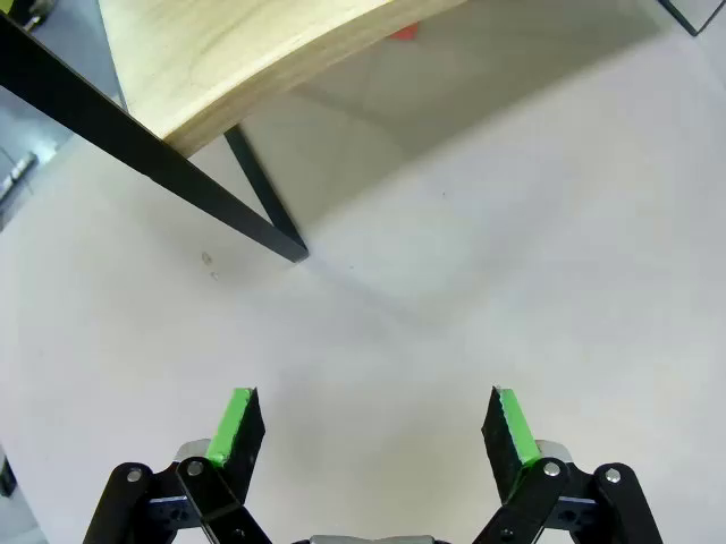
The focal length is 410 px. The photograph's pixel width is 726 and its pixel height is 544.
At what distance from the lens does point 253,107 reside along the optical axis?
0.343ft

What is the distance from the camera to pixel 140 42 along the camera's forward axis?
10.1 centimetres

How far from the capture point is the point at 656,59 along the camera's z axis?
0.804 ft

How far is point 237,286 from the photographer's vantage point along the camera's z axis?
0.256 metres

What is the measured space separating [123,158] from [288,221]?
6.59 inches

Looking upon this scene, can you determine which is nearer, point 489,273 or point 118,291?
point 489,273

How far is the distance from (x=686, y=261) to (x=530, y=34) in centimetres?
20.2

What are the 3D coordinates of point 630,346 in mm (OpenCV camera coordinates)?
(166, 43, 224)

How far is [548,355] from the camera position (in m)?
0.230

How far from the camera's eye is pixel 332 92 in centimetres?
26.8

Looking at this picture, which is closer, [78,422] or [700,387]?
[700,387]

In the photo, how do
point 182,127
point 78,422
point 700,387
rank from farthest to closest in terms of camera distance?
point 78,422, point 700,387, point 182,127

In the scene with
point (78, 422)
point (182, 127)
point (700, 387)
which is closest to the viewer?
point (182, 127)

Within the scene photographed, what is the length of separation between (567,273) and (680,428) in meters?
0.141

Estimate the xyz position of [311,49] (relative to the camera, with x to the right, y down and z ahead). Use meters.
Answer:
(-0.015, -0.061, 0.097)

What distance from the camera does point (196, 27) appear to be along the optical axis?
99 millimetres

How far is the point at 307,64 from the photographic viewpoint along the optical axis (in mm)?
101

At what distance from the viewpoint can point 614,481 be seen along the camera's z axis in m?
0.082

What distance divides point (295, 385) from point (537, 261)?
0.166 m

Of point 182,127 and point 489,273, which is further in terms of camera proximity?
point 489,273

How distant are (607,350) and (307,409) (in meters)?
0.190

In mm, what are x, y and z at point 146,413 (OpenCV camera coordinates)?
(-158, 95, 253)

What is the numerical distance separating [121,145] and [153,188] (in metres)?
0.215
